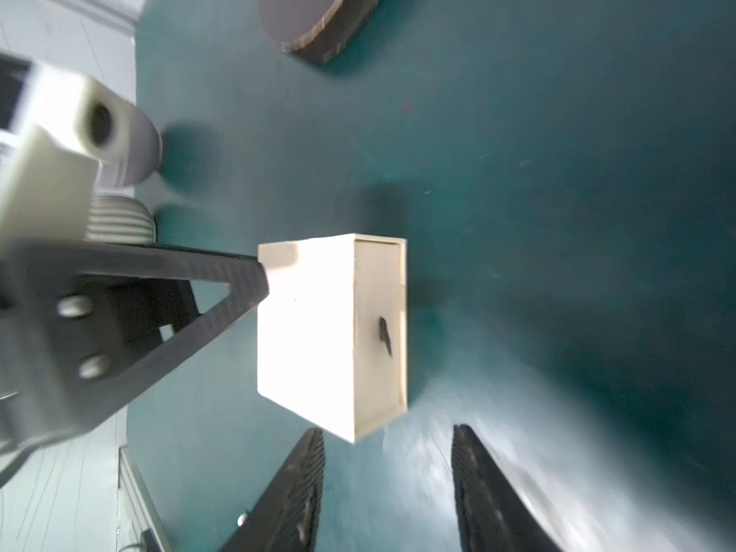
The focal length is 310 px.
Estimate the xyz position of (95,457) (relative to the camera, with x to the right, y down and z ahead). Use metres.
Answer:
(-0.508, 0.315, 0.602)

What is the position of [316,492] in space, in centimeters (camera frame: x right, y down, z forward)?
(-1.4, 5.7, 8.9)

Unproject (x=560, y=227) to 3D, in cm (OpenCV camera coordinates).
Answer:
(7.2, -1.7, 11.2)

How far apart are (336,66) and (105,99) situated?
0.410ft

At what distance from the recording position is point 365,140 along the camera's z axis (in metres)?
0.181

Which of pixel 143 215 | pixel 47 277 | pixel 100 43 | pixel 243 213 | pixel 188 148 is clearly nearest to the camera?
pixel 47 277

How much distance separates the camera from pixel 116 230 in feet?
1.384

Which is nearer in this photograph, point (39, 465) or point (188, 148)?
point (188, 148)

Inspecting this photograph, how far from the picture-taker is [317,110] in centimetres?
21.1

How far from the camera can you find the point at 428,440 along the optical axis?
14.8 centimetres

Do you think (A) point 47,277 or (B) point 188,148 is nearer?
(A) point 47,277

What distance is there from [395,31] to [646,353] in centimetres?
18.0

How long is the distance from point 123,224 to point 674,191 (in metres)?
0.542

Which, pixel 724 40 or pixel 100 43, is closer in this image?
pixel 724 40

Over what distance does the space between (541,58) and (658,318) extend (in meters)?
0.097

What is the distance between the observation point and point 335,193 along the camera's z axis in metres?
0.197

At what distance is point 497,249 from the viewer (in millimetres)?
128

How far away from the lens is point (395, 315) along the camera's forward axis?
6.05 inches

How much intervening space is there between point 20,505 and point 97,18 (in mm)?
772

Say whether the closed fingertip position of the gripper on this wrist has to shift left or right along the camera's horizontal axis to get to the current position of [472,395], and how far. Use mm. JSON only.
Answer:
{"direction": "right", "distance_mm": 42}

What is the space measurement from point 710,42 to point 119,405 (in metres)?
0.225

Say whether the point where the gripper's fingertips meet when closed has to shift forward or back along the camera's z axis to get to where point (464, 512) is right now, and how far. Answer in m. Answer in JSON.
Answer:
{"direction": "back", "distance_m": 0.017}

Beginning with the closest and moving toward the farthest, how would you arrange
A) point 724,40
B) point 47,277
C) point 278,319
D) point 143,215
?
point 724,40 → point 47,277 → point 278,319 → point 143,215

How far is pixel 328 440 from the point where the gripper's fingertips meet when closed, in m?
0.116

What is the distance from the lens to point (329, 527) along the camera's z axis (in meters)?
0.196

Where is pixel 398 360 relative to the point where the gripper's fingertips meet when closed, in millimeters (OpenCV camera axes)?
(12, -10, 59)

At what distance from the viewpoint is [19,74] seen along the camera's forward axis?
0.123 m
